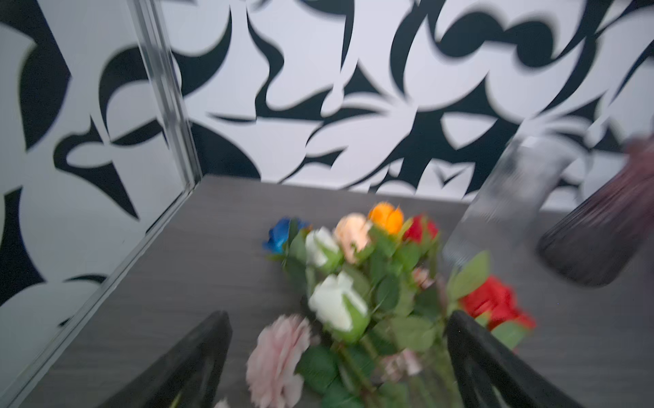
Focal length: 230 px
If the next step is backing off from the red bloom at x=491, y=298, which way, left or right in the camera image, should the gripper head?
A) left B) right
A

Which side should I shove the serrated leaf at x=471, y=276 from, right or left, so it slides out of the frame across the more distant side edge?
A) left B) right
B

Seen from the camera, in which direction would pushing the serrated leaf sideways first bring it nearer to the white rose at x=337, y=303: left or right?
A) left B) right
A

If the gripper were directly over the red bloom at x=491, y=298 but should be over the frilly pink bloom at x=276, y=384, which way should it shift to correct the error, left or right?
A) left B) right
A

